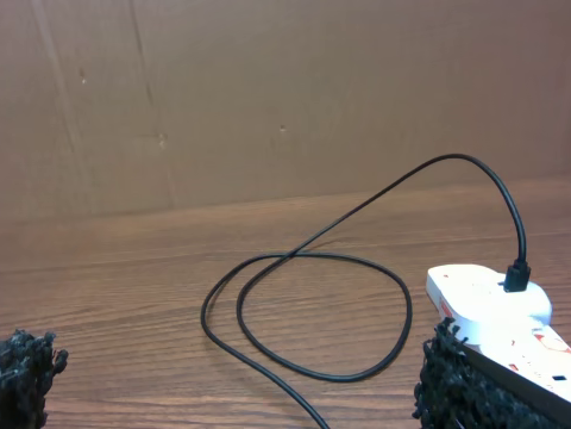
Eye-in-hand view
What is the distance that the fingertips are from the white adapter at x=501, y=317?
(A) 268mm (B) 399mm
A

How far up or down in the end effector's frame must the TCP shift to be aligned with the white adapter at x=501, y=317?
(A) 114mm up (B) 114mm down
B

